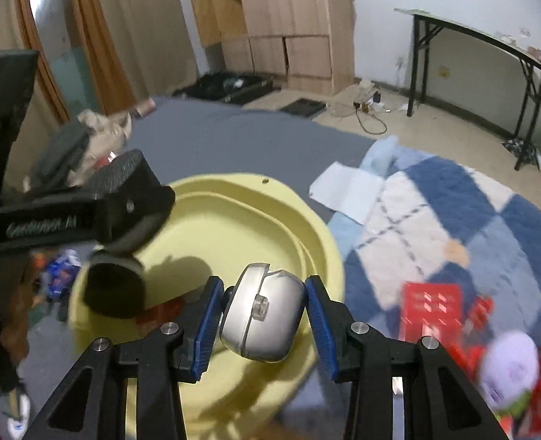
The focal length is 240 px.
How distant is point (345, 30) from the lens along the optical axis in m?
1.366

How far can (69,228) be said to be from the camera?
0.364 ft

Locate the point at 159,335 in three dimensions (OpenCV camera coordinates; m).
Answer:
(-0.037, 0.039, 0.071)

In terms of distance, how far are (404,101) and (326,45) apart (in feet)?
2.274

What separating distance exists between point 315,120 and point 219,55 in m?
1.403

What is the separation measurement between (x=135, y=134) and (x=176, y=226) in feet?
1.186

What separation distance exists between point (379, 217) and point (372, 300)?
9.8cm

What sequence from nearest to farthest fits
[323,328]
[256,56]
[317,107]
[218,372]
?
[323,328] → [218,372] → [317,107] → [256,56]

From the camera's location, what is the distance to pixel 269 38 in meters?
1.541

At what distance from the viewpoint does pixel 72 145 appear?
0.408 meters

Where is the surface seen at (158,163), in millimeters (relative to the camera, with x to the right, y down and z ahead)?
(-203, -103, 407)

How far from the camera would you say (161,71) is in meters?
1.664

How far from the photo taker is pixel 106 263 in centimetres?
21.0

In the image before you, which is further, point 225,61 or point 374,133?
point 225,61

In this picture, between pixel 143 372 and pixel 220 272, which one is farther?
pixel 220 272

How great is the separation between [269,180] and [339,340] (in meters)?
0.227

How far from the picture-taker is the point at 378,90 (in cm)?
160.5

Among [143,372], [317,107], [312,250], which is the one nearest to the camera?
[143,372]

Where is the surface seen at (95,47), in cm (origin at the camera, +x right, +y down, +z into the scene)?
(-121.3, -122.5, 105.9)

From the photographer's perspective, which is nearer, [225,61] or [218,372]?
[218,372]

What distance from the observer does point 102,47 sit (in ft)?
3.616

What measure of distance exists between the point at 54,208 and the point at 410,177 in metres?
0.363

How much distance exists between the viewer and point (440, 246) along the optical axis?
0.218 meters
